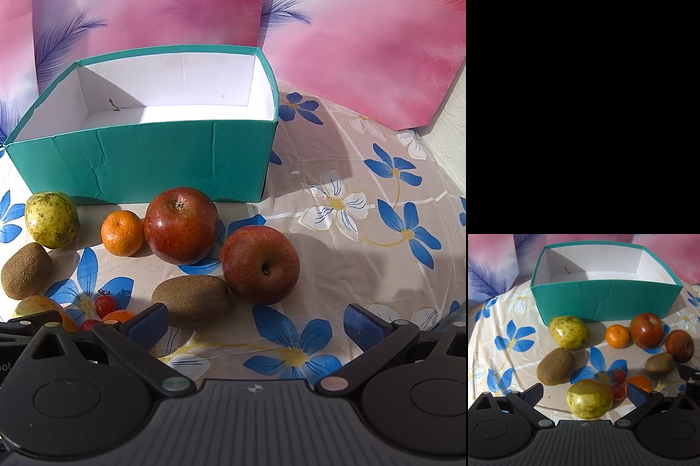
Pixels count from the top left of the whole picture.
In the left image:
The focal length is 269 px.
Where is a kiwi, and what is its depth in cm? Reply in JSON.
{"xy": [192, 295], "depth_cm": 20.2}
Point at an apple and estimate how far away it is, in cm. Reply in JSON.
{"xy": [261, 265], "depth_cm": 20.6}
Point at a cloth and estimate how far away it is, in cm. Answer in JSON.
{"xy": [377, 222], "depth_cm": 30.7}
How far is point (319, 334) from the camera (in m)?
0.230
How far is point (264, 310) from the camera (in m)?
0.237
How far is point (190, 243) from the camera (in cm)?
21.7
